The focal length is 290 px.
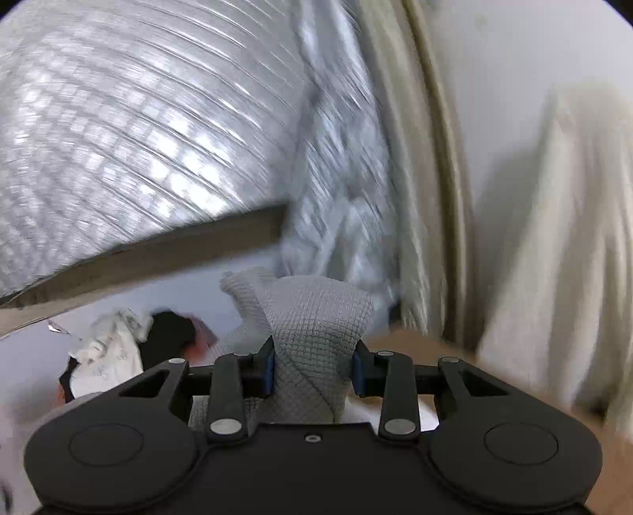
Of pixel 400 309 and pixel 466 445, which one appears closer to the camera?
pixel 466 445

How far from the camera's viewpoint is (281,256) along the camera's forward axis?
944mm

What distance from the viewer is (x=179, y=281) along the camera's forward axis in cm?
83.5

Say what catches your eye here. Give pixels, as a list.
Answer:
- checked grey-white fabric (315, 330)

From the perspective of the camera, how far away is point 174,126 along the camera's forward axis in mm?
638

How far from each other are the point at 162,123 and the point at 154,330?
522 mm

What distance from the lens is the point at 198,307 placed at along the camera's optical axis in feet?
2.88

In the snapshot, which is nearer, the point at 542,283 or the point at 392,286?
the point at 542,283

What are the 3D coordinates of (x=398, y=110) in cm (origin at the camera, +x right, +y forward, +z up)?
(27.0, 81.6, 54.2)

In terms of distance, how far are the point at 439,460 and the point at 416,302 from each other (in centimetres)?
100.9

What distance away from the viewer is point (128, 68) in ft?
1.78

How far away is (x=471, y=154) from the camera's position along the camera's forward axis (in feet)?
2.99

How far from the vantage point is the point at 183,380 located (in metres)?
0.08

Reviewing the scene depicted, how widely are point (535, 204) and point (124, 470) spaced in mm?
686

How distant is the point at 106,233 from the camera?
0.60 m

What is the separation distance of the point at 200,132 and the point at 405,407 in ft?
2.62

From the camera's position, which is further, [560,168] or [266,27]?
[266,27]

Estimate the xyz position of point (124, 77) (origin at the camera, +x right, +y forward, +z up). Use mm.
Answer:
(-505, 544, 547)
